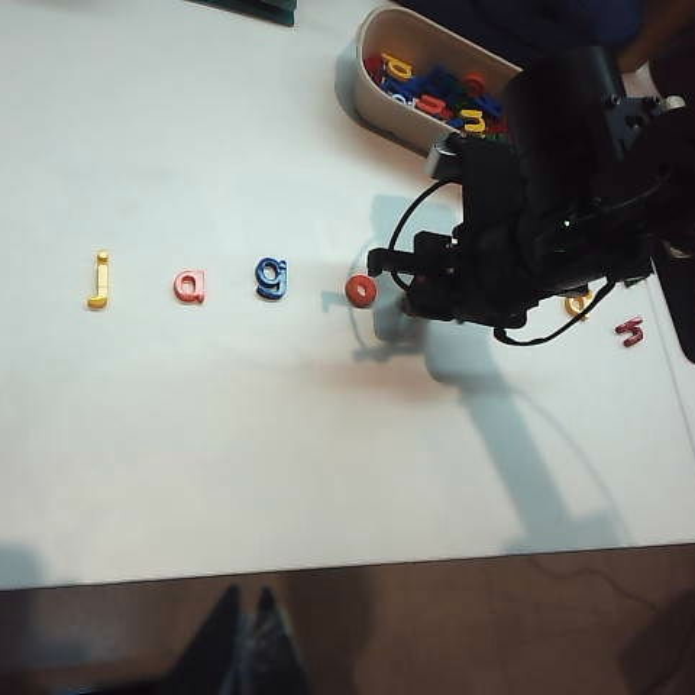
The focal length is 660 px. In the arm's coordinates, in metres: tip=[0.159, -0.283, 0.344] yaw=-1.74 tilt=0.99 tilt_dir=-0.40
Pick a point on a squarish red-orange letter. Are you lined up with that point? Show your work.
Squarish red-orange letter: at (187, 287)
Going straight down, the gripper lands at: (61, 654)
Gap right in the image: about 0.026 m
Gap up in the image: about 0.233 m
Image right, in the arm's axes = (cos(yaw), sin(yaw)) = (cos(-1.74), sin(-1.74)) = (-0.168, -0.986)
Image up, in the arm's axes = (-sin(yaw), cos(yaw)) = (0.986, -0.168)
Move = gap right * image right + gap up * image up = 0.026 * (-0.168, -0.986) + 0.233 * (0.986, -0.168) = (0.225, -0.065) m
New position = tip + move = (0.159, -0.283) + (0.225, -0.065) = (0.384, -0.348) m
Distance to move = sqrt(0.225^2 + (-0.065)^2) = 0.234 m
Lined up (within 0.02 m)? 0.234 >= 0.02, so no
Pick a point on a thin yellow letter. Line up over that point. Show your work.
Thin yellow letter: at (99, 280)
Going straight down, the gripper lands at: (61, 654)
Gap right in the image: about -0.033 m (as if seen from straight overhead; perspective puts the point's pixel right of the landing spot)
Gap up in the image: about 0.224 m
Image right, in the arm's axes = (cos(yaw), sin(yaw)) = (cos(-1.74), sin(-1.74)) = (-0.168, -0.986)
Image up, in the arm's axes = (-sin(yaw), cos(yaw)) = (0.986, -0.168)
Move = gap right * image right + gap up * image up = -0.033 * (-0.168, -0.986) + 0.224 * (0.986, -0.168) = (0.226, -0.005) m
New position = tip + move = (0.159, -0.283) + (0.226, -0.005) = (0.385, -0.288) m
Distance to move = sqrt(0.226^2 + (-0.005)^2) = 0.226 m
Already lined up (within 0.02 m)? 0.226 >= 0.02, so no
